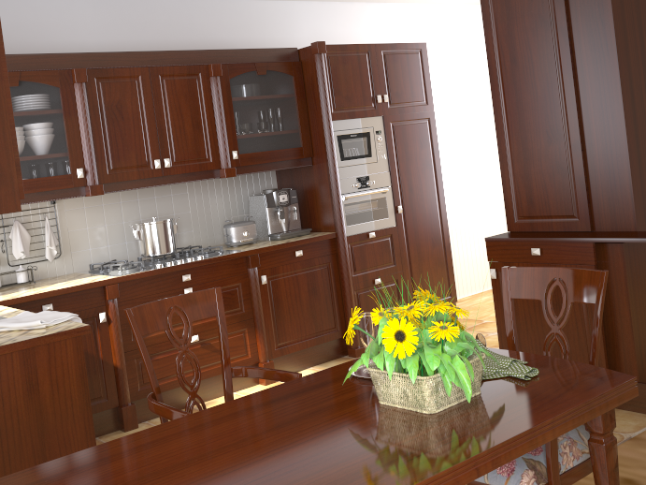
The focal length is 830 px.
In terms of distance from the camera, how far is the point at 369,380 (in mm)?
2073

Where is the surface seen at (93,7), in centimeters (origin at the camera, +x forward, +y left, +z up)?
(494, 140, 142)

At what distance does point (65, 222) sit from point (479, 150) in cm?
367

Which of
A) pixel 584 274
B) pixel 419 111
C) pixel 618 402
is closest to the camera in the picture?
pixel 618 402

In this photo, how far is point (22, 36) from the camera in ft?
15.4

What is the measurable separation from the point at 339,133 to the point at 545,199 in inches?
67.8

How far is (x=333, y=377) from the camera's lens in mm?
2141

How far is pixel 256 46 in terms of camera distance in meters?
5.66

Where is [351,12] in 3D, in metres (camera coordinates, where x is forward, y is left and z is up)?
(6.19, -0.22, 1.75)

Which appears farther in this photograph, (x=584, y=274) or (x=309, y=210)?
(x=309, y=210)

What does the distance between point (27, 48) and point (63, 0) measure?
0.38m

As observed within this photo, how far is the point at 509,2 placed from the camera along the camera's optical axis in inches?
159

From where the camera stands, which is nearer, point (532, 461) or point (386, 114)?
point (532, 461)

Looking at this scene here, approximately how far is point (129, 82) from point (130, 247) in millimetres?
1064

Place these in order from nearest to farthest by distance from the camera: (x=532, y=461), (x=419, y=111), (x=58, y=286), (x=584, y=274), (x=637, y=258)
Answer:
(x=532, y=461), (x=584, y=274), (x=637, y=258), (x=58, y=286), (x=419, y=111)

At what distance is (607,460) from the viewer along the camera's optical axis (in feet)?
6.03

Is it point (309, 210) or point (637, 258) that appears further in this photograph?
point (309, 210)

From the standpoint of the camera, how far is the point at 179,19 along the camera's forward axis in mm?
5295

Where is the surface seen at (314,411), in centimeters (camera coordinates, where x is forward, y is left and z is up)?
(188, 2, -38)

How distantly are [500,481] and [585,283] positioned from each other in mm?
565

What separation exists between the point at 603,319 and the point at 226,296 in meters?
2.12

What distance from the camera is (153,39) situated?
204 inches

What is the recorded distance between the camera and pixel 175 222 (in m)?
5.30
